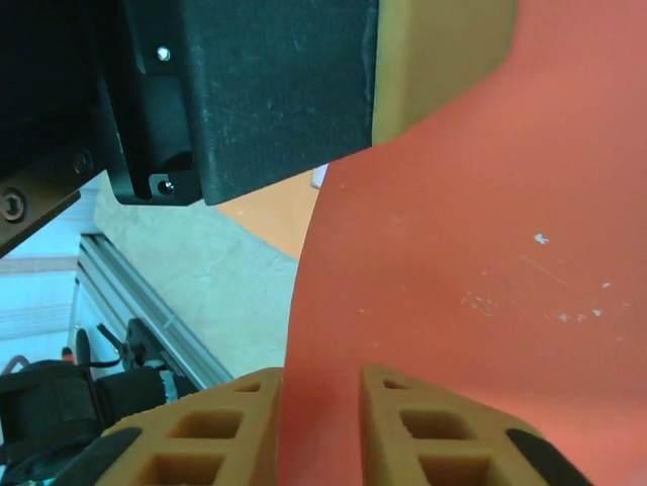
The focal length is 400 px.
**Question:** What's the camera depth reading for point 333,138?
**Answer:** 7.1 cm

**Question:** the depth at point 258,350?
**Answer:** 31.7 cm

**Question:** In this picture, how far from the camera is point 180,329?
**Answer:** 40.3 cm

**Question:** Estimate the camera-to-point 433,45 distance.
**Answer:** 6.6 cm

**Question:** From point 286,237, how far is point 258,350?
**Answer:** 9.8 cm

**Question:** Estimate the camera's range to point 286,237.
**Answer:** 28.8 cm

